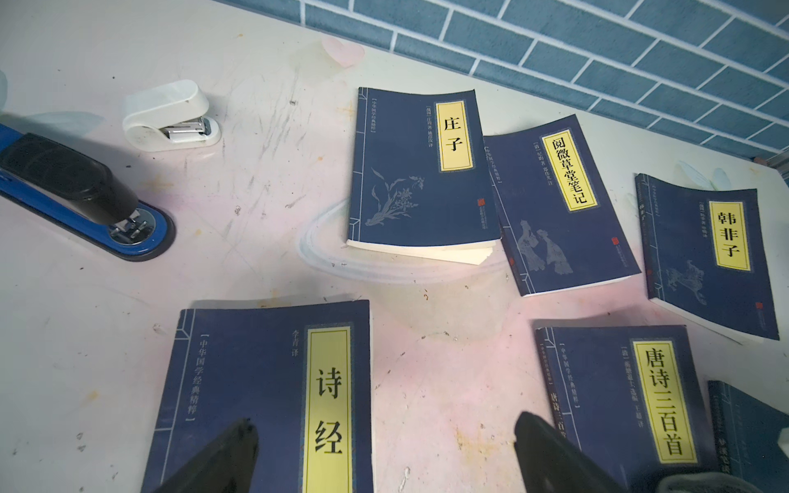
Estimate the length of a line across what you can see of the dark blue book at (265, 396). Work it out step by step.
Real span: about 12.7 cm
Opposite edges: (162, 396), (370, 396)
Apparent span = 370 - 162 = 208 px
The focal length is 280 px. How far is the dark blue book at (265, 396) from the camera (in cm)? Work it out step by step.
Depth = focal length * real span / apparent span = 280 * 12.7 / 208 = 17.1 cm
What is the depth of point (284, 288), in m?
0.217
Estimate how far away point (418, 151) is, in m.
0.276
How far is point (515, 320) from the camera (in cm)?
25.2
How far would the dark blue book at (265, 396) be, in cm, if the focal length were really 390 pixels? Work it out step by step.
Depth = focal length * real span / apparent span = 390 * 12.7 / 208 = 23.8 cm
